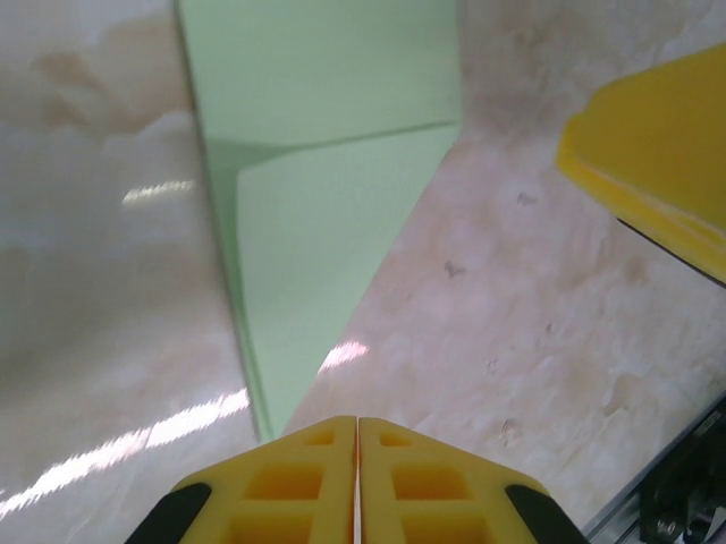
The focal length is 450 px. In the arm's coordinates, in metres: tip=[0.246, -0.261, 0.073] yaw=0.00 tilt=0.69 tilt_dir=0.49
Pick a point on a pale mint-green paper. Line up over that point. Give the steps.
Pale mint-green paper: pixel (329, 99)
Spot straight below the gripper: (249, 359)
Offset right in the image ~ 0.029 m
Offset up in the image ~ 0.083 m
Image right, in the arm's axes = (cos(yaw), sin(yaw)) = (cos(0.00), sin(0.00)) = (1.000, 0.000)
Image up, in the arm's axes = (-sin(yaw), cos(yaw)) = (0.000, 1.000)
Move = offset right * image right + offset up * image up = 0.029 * (1.000, 0.000) + 0.083 * (0.000, 1.000) = (0.029, 0.083) m
New position = tip + move = (0.246, -0.261) + (0.029, 0.083) = (0.275, -0.178) m
Length of the move = sqrt(0.029**2 + 0.083**2) = 0.088 m
Lined up before the move (within 0.02 m)? 0.088 >= 0.02, so no
